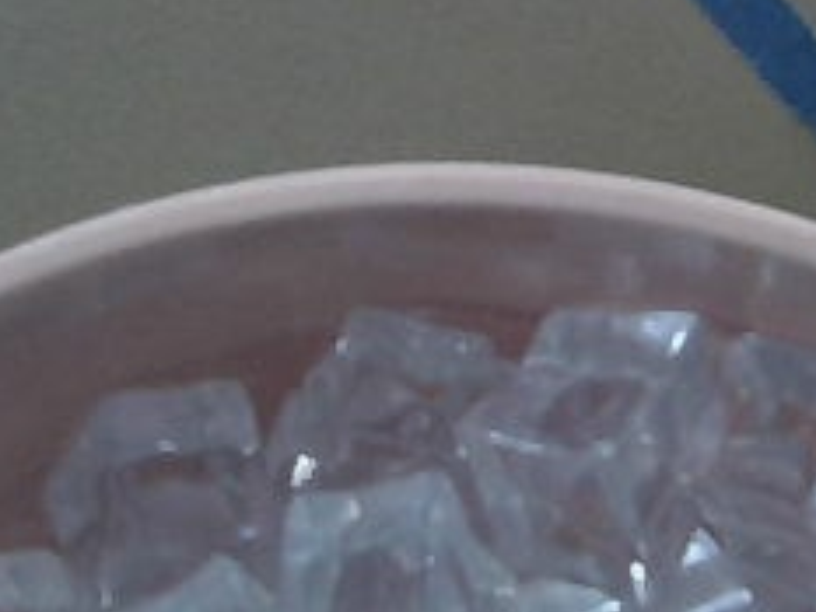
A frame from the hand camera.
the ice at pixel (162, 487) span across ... 26 mm
